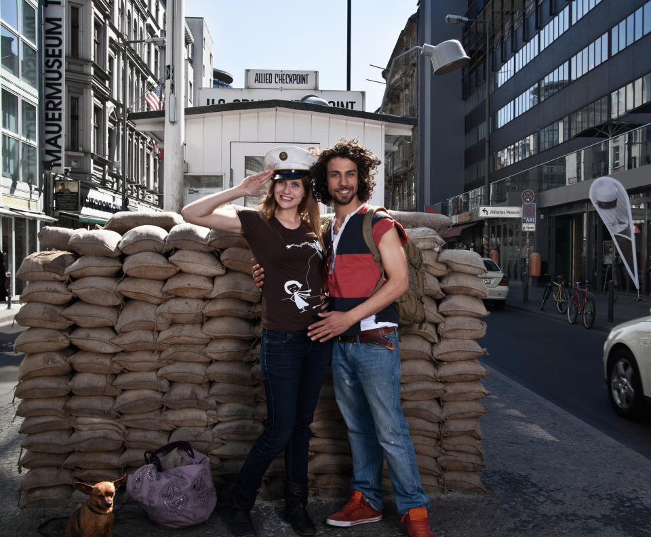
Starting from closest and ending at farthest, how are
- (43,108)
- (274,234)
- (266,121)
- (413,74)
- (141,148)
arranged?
1. (274,234)
2. (266,121)
3. (43,108)
4. (141,148)
5. (413,74)

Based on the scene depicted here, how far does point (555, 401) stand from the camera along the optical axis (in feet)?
22.3

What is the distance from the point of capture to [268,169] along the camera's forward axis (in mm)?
3453

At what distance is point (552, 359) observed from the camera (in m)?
9.67

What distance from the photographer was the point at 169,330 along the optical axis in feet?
12.4

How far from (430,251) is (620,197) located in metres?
11.0

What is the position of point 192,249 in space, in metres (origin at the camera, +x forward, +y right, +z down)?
(3.85, -0.85, -0.12)

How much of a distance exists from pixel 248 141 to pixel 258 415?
242 inches

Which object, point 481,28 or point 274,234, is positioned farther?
point 481,28

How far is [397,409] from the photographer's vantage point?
3258 mm

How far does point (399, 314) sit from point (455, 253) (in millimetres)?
819

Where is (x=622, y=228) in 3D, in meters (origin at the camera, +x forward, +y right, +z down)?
(13.18, 6.48, -0.88)

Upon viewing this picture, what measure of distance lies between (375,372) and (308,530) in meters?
0.92

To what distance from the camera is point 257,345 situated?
383cm

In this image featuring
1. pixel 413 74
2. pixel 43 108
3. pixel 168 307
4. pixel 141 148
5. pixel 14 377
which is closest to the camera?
pixel 168 307

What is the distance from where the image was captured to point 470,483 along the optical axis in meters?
3.80

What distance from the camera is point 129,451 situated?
369 centimetres

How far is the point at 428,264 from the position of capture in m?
3.96

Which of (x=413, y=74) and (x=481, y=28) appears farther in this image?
(x=413, y=74)

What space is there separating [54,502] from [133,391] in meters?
0.77

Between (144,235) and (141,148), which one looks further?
(141,148)

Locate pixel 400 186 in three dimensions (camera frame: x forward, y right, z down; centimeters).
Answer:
(7275, 902, -983)

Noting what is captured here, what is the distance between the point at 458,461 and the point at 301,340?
141 cm
